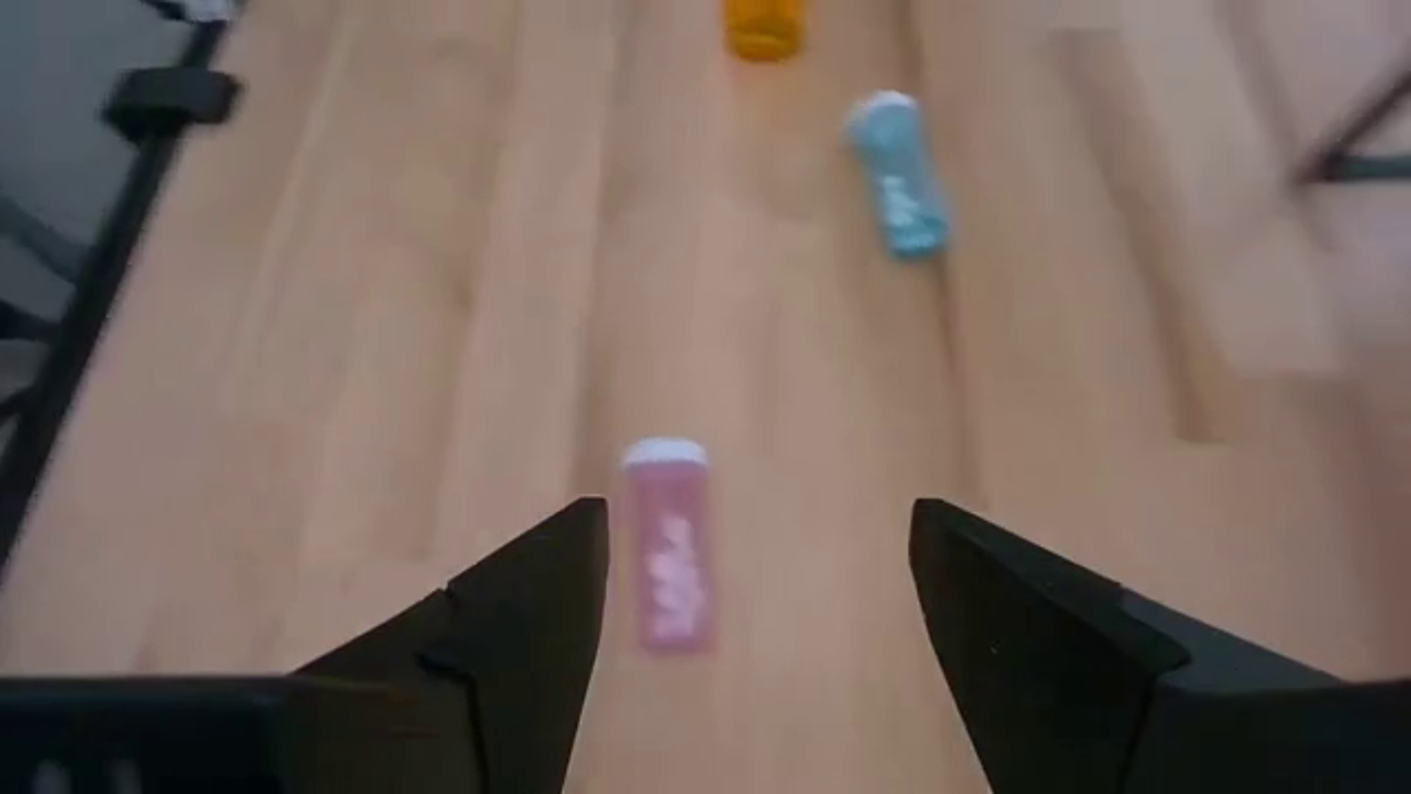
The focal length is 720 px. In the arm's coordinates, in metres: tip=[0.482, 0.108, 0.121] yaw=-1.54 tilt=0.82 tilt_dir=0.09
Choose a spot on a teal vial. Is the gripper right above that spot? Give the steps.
Teal vial: pixel (898, 173)
Where the gripper would land: (762, 641)
Error right in the image ≈ 0.058 m
Error up in the image ≈ 0.171 m
Image right, in the arm's axes = (cos(yaw), sin(yaw)) = (cos(-1.54), sin(-1.54)) = (0.031, -1.000)
Image up, in the arm's axes = (-sin(yaw), cos(yaw)) = (1.000, 0.031)
Move = error right × image right + error up × image up = 0.058 × (0.031, -1.000) + 0.171 × (1.000, 0.031) = (0.173, -0.053) m
Target = tip + move = (0.482, 0.108) + (0.173, -0.053) = (0.655, 0.055) m
Length of the move = √(0.173² + (-0.053)²) = 0.181 m
Lined up (within 0.02 m)? 0.181 ≥ 0.02, so no
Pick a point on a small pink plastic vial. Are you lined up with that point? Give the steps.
Small pink plastic vial: pixel (666, 548)
Where the gripper would land: (762, 641)
Error right in the image ≈ -0.030 m
Error up in the image ≈ 0.029 m
Image right, in the arm's axes = (cos(yaw), sin(yaw)) = (cos(-1.54), sin(-1.54)) = (0.031, -1.000)
Image up, in the arm's axes = (-sin(yaw), cos(yaw)) = (1.000, 0.031)
Move = error right × image right + error up × image up = -0.030 × (0.031, -1.000) + 0.029 × (1.000, 0.031) = (0.028, 0.031) m
Target = tip + move = (0.482, 0.108) + (0.028, 0.031) = (0.510, 0.139) m
Length of the move = √(0.028² + 0.031²) = 0.042 m
Lined up (within 0.02 m)? 0.042 ≥ 0.02, so no
